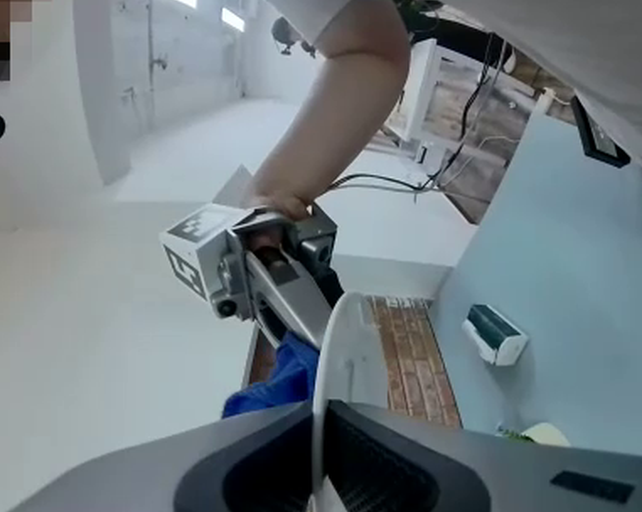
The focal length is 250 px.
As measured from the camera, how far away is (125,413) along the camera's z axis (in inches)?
16.94

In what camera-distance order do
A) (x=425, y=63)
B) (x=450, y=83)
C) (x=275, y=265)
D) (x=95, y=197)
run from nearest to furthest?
(x=275, y=265) < (x=95, y=197) < (x=425, y=63) < (x=450, y=83)

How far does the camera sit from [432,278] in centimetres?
99.3

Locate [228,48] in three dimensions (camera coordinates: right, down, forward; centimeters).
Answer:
(-164.0, -377.8, 380.1)

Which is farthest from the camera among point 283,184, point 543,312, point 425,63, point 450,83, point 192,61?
point 192,61

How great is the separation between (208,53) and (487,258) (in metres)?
4.641

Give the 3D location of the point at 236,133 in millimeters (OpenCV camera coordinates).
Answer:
(-835, -1233, 2384)

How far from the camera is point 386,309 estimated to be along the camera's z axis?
3.265 feet

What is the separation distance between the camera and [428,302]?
1.050 meters

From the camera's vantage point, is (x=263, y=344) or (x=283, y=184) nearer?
(x=283, y=184)

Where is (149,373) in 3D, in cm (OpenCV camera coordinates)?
(-42.6, 28.3, 52.1)

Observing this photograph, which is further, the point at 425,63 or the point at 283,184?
the point at 425,63

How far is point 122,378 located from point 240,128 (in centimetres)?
269.5

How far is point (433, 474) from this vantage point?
0.160 ft

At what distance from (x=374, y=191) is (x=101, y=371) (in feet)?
4.783

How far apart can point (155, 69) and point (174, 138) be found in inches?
39.16

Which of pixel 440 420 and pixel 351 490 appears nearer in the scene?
pixel 351 490

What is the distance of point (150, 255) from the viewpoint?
85.0 cm

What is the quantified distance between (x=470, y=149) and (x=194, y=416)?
226.3 centimetres

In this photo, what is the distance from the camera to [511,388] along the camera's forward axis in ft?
1.646

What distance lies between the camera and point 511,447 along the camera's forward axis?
5.3cm

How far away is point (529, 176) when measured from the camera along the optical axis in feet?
1.759

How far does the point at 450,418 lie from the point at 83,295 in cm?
125.0
